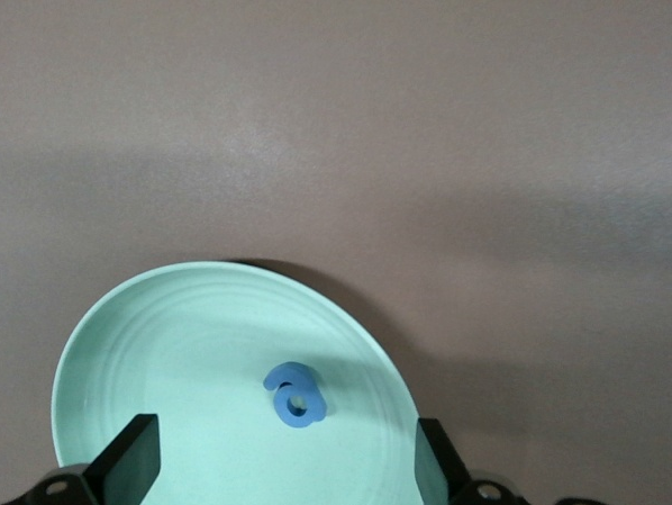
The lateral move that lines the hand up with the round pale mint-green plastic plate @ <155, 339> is 7.8 centimeters to the left.
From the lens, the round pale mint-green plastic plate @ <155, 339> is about 24.0 centimeters away.
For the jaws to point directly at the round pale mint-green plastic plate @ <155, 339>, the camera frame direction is up.
